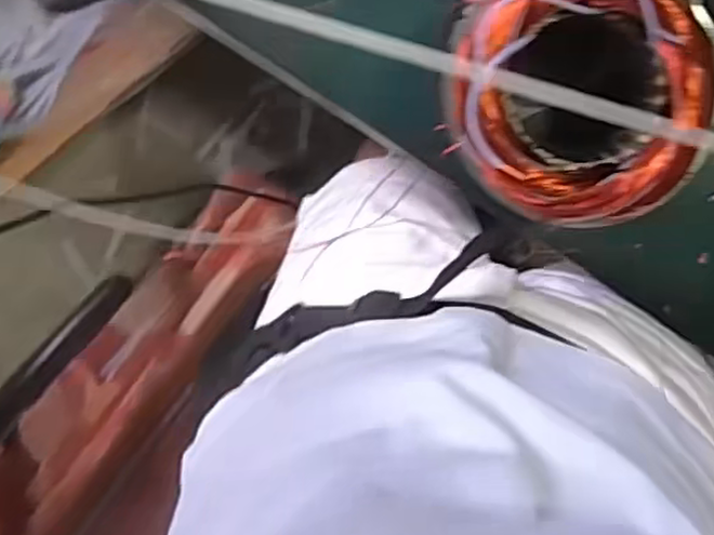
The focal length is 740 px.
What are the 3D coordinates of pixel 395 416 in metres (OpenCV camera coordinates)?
(0.020, 0.062, 0.340)

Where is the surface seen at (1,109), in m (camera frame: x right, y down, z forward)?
(-0.427, -0.206, 1.008)

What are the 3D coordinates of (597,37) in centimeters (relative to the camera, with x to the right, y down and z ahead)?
(17.0, -16.2, 48.7)

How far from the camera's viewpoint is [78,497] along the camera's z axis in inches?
35.11

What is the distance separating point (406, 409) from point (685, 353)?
0.286m

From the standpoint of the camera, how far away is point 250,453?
36.9 cm

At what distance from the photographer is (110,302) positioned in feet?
2.540

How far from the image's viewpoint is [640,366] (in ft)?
1.475

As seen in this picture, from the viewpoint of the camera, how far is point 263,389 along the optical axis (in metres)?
0.418

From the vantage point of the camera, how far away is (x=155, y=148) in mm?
1342

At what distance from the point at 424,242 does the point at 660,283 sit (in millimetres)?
213

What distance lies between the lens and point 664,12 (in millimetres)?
356

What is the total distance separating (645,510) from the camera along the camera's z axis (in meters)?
0.297

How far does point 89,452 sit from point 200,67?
0.645 meters

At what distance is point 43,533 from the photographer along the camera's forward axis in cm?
89.2
